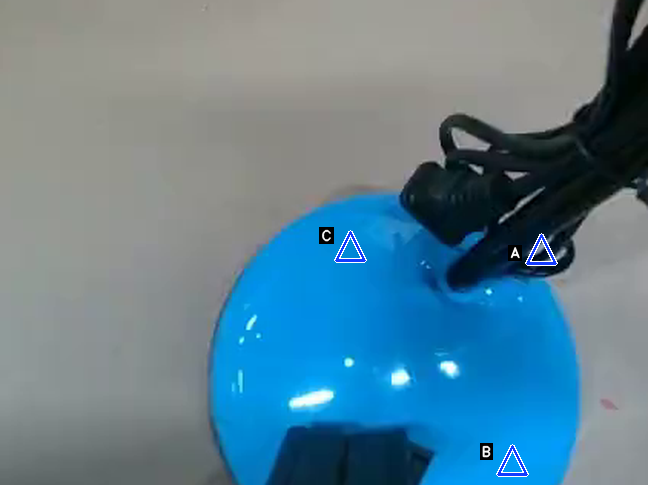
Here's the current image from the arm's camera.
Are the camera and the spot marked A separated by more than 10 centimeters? Yes.
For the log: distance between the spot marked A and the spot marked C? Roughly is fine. 7 centimeters.
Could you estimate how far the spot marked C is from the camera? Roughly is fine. 22 centimeters.
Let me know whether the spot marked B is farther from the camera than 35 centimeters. No.
